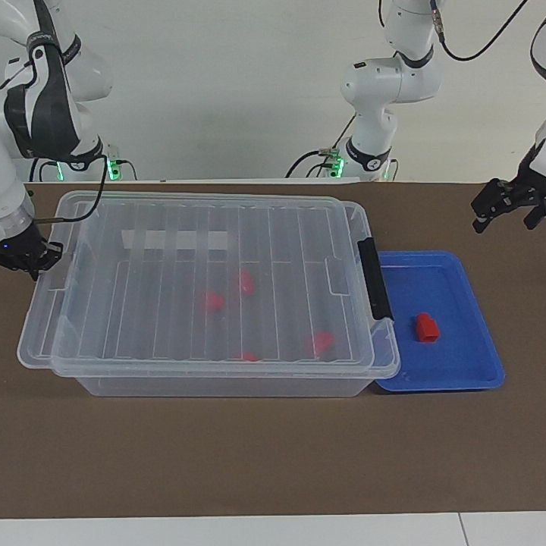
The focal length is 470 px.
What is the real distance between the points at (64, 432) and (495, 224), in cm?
111.5
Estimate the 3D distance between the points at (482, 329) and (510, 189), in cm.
40.2
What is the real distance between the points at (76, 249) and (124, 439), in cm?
36.5
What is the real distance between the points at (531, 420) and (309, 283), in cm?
50.7
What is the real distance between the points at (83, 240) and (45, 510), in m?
0.480
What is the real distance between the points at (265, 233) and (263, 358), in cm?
27.0
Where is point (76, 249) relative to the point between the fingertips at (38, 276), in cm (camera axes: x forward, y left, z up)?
2.6, -6.3, 5.0
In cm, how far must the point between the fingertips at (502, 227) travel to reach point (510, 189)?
10.3
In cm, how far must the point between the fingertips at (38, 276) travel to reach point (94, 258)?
10.5
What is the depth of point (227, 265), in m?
0.871
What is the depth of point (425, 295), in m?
1.046
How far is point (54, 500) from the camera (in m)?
0.792
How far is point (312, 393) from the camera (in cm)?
91.2
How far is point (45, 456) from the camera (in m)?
0.835
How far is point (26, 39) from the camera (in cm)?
67.7
